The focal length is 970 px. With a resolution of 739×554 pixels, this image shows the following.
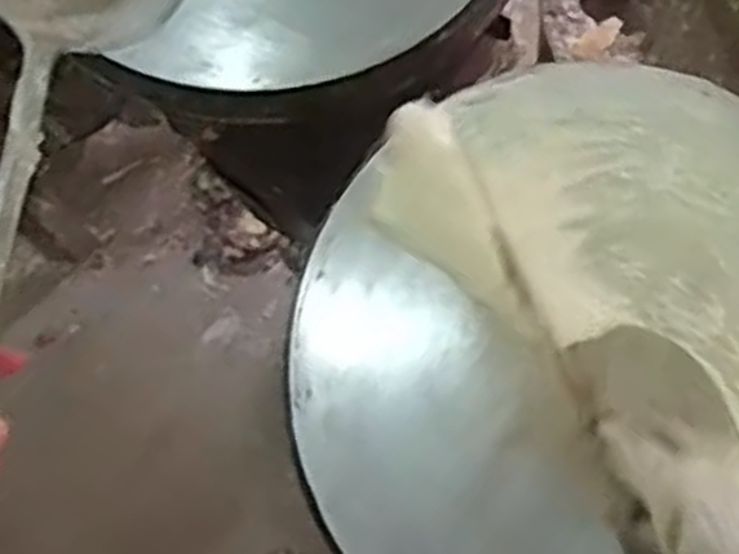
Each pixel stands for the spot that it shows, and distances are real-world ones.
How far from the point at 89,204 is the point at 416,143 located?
102.7 cm

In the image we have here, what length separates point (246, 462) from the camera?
4.738ft

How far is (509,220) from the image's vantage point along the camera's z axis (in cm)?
62.7

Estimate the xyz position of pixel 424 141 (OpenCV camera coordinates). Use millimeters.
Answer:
(36, -88, 627)

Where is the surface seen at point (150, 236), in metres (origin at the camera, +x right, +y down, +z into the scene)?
(-0.328, -0.067, 1.573)

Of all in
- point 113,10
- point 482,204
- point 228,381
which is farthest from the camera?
point 228,381

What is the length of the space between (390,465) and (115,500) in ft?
3.059

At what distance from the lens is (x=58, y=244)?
61.29 inches

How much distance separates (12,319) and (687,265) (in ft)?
3.985

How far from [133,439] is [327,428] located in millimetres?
911

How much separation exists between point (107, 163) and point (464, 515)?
1109 mm

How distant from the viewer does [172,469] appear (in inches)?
57.56

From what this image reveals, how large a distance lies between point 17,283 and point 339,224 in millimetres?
1035

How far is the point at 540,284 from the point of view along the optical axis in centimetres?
61.8

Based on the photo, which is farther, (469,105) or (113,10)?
(469,105)

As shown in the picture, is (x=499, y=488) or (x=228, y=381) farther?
(x=228, y=381)

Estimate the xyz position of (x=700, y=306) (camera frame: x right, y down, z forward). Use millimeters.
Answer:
(212, 20, 606)

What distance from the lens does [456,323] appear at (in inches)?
24.68

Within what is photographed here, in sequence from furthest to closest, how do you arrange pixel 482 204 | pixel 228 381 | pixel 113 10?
1. pixel 228 381
2. pixel 482 204
3. pixel 113 10

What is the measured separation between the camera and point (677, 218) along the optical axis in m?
0.620

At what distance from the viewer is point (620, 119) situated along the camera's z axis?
64.7 centimetres

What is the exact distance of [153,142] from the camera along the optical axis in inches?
62.95

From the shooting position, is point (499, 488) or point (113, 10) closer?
point (113, 10)
